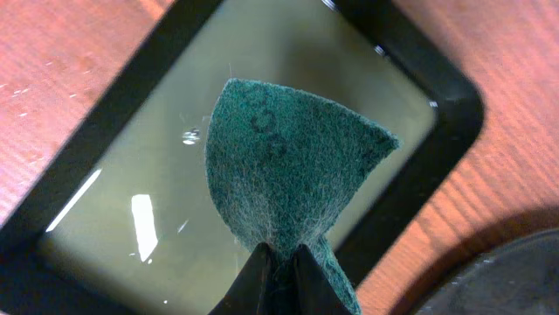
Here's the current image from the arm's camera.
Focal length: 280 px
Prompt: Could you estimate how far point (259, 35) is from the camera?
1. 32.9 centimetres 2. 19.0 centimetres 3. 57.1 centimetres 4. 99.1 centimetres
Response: 2.

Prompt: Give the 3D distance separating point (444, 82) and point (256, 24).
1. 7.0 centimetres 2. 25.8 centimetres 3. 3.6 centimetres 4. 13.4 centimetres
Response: 4.

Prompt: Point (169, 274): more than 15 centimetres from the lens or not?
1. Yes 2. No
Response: 1.

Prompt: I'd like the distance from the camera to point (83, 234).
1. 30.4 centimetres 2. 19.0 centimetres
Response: 2.

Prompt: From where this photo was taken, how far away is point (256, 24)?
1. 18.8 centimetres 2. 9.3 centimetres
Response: 1.

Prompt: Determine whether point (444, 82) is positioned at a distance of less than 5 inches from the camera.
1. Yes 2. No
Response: 2.

